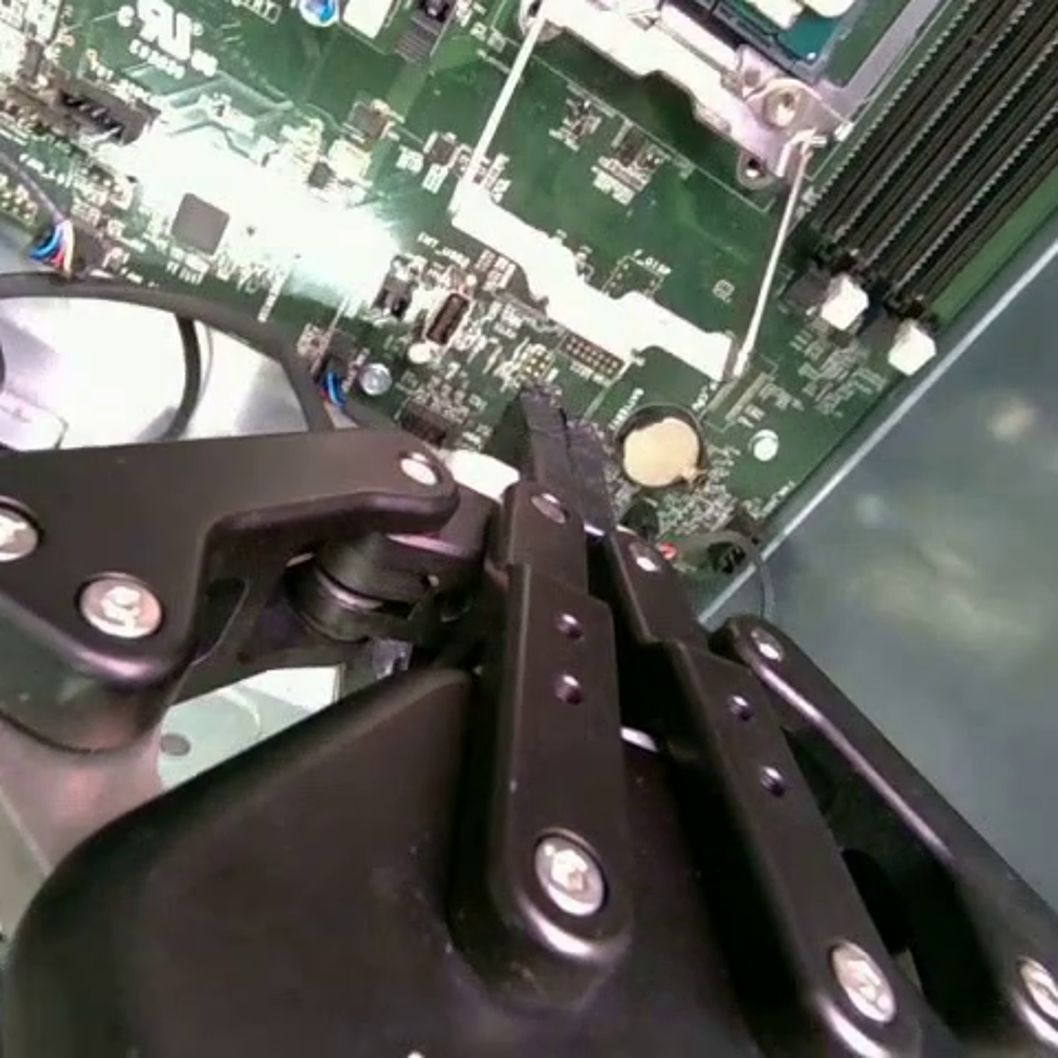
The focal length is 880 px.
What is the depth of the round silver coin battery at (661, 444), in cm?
23.0
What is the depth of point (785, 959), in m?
0.066
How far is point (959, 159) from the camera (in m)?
0.185
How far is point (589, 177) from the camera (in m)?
0.191
